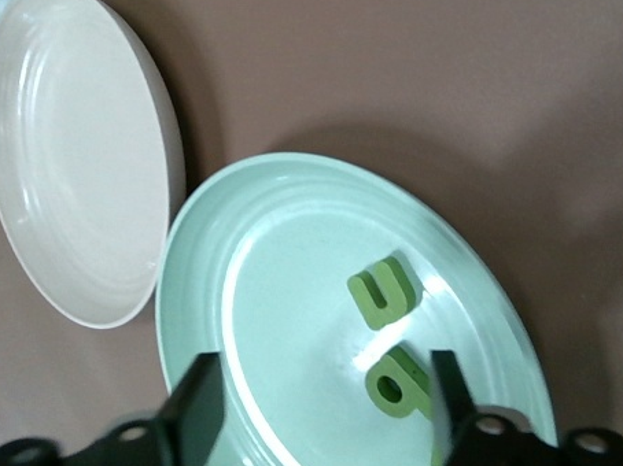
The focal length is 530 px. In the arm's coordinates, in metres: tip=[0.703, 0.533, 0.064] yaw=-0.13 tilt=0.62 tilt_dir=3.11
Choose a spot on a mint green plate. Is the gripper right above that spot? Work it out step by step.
Mint green plate: pixel (271, 237)
Spot straight below the gripper: (408, 314)
Offset right in the picture ≈ -0.073 m
Offset up in the picture ≈ 0.020 m
Picture right, in the arm's axes = (cos(yaw), sin(yaw)) = (cos(-0.13), sin(-0.13)) = (0.992, -0.130)
Picture up, in the arm's axes = (-sin(yaw), cos(yaw)) = (0.130, 0.992)
Move = offset right · picture right + offset up · picture up = -0.073 · (0.992, -0.130) + 0.020 · (0.130, 0.992) = (-0.070, 0.029) m
New position = tip + move = (0.703, 0.533) + (-0.070, 0.029) = (0.633, 0.562) m
Distance to move = √((-0.070)² + 0.029²) = 0.076 m
Lined up (within 0.02 m)? 0.076 ≥ 0.02, so no
